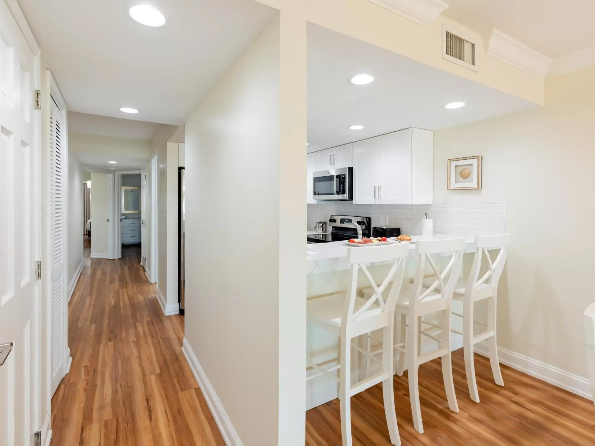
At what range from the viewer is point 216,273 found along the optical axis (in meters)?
2.07

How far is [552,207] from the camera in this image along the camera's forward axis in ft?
7.96

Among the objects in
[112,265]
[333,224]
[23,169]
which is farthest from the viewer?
[112,265]

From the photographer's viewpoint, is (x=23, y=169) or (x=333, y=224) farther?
(x=333, y=224)

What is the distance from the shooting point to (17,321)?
1.26 meters

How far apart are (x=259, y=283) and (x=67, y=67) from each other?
1.70 m

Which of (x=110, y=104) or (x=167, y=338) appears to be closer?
(x=110, y=104)

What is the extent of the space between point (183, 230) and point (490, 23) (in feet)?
11.4

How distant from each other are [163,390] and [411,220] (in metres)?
2.89

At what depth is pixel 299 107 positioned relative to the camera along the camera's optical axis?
1.35 meters

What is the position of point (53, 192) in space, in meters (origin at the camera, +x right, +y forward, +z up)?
(-1.58, 2.03, 0.20)

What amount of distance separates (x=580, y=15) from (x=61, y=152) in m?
3.49

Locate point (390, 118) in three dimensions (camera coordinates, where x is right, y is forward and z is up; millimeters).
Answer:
(825, 2829, 933)

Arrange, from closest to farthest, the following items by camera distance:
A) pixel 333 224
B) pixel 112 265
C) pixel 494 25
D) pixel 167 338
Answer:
pixel 494 25, pixel 167 338, pixel 333 224, pixel 112 265

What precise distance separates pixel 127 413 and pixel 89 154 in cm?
429

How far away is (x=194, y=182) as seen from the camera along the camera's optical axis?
2.54 meters

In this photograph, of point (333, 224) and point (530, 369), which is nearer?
point (530, 369)

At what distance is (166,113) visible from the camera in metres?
2.73

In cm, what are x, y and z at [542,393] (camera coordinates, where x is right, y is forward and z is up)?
(179, 232, -124)

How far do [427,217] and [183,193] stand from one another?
9.19ft

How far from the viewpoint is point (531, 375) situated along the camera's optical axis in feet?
8.41

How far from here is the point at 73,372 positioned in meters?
2.51

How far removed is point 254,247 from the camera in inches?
59.8
